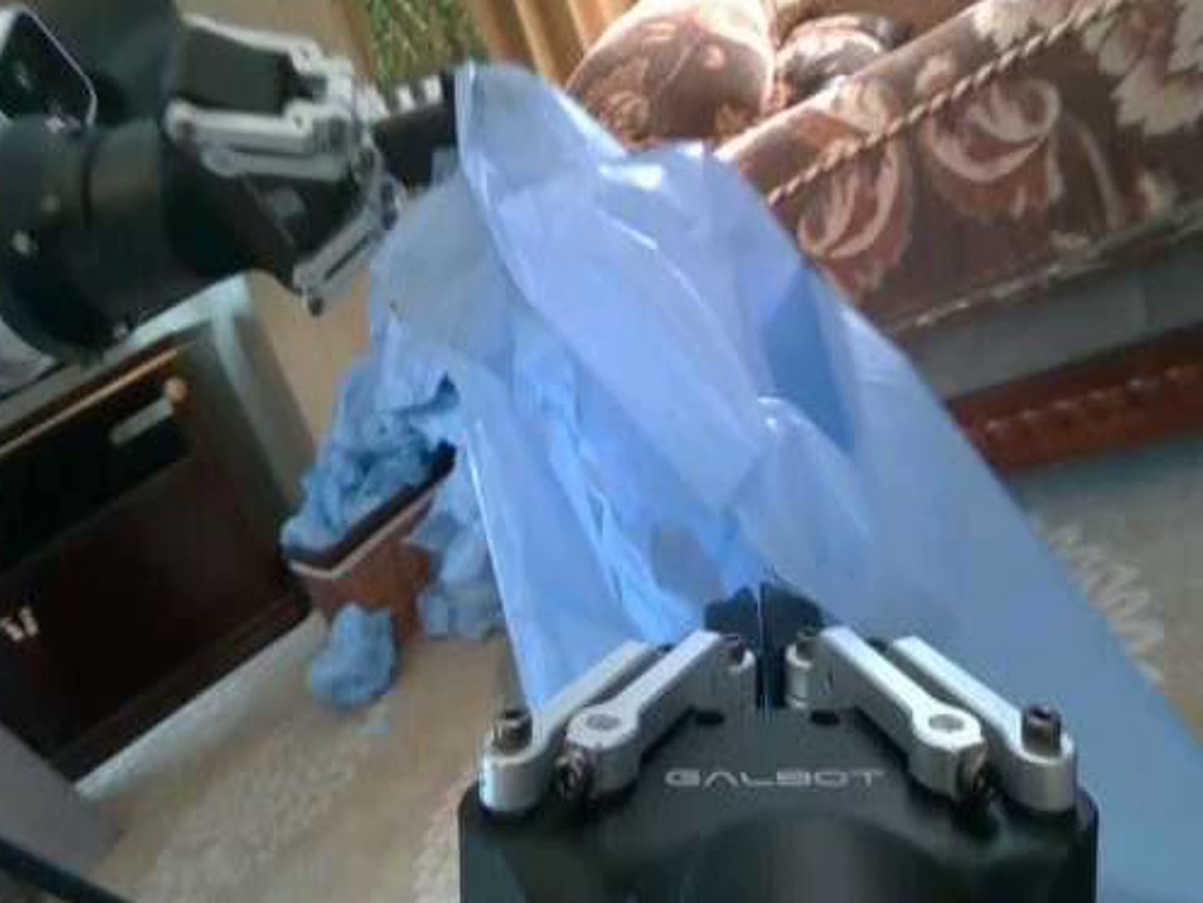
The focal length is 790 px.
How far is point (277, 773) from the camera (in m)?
1.40
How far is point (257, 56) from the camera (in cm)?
27.6
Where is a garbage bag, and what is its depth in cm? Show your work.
Location: (352, 671)
Endpoints: (327, 641), (392, 678)
Size in pixels = sqrt((392 - 327)**2 + (678 - 641)**2) = 75 px
True size ~ 13.1 cm
Distance from the camera = focal length * true size / size in pixels = 790 * 13.1 / 75 = 138.0 cm
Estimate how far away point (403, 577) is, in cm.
161.0
